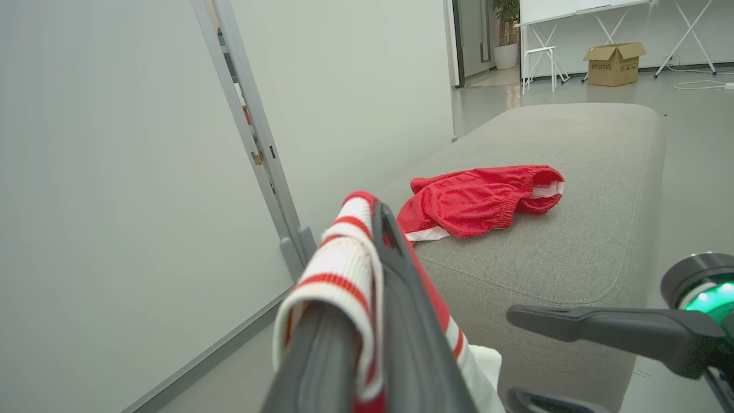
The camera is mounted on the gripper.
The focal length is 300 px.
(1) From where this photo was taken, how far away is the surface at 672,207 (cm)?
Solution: 100.1
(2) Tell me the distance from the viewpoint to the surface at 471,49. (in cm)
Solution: 436.0
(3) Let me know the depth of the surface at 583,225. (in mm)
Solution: 466
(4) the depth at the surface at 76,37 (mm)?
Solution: 481
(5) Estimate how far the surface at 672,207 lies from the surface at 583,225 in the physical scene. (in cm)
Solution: 89.0
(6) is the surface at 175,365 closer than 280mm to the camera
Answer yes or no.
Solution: no
